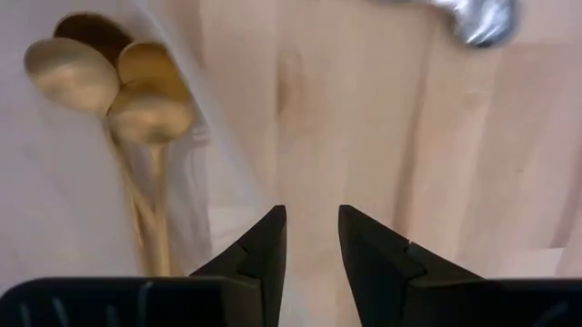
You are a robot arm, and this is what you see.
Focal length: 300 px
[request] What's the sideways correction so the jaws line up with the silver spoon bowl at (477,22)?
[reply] 9.8cm right, more or less.
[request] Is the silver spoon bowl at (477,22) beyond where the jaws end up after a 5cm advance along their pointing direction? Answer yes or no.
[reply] Yes
